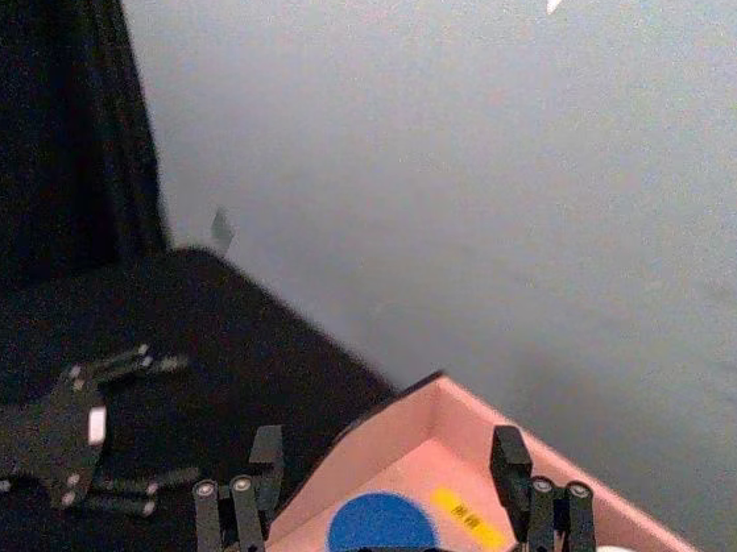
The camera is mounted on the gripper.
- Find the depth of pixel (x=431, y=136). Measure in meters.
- Around 0.40 m.
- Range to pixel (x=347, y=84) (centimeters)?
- Around 46 cm.
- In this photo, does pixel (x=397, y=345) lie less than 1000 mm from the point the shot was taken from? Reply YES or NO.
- YES.
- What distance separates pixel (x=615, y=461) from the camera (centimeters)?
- Around 37 cm.
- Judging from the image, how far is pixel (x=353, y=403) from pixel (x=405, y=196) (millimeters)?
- Around 217 mm.
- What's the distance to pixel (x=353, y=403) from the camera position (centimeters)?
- Around 52 cm.
